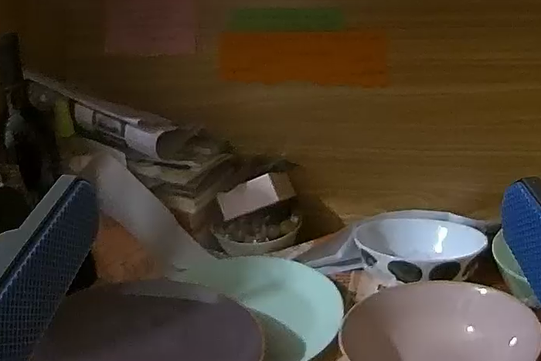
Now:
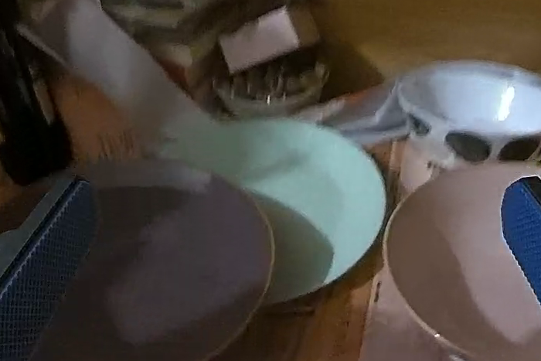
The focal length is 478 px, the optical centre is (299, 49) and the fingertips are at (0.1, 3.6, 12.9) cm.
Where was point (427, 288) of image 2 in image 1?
out of view
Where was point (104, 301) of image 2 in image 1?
out of view
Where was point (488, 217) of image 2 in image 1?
[420, 317]
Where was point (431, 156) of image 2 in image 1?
[380, 281]
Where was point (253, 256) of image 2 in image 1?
[247, 339]
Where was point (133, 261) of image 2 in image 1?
[156, 338]
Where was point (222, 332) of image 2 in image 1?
out of view
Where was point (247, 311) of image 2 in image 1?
out of view
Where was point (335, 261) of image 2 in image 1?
[307, 350]
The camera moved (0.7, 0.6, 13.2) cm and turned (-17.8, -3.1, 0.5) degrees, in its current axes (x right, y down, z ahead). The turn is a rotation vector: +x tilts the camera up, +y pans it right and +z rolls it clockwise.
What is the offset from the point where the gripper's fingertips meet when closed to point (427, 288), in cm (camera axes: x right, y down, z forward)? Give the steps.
Match in image 1: out of view, so can't triangulate
Estimated depth ≈ 23.3 cm
Right of the camera ≈ 7.1 cm
Down from the camera ≈ 13.2 cm
From the fingertips = (right, down, depth) − fingertips = (7.1, 13.2, 23.3) − (0.1, 3.6, 12.9) = (7.0, 9.6, 10.4) cm
Would the fingertips close on that exact spot? no
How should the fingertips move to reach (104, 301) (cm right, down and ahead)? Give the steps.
Match in image 1: out of view, so can't triangulate
Estimated depth ≈ 22.8 cm
Right of the camera ≈ -11.1 cm
Down from the camera ≈ 14.4 cm
From the fingertips = (right, down, depth) − fingertips = (-11.1, 14.4, 22.8) − (0.1, 3.6, 12.9) = (-11.2, 10.8, 9.9) cm
Would the fingertips close on that exact spot? no
